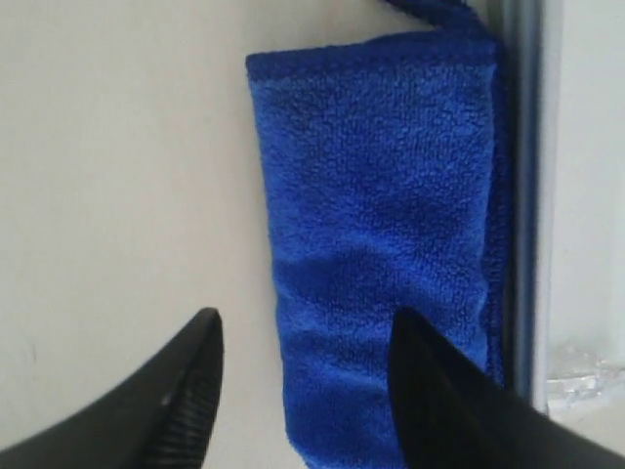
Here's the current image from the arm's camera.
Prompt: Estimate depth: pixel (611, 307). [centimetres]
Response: 18.2 centimetres.

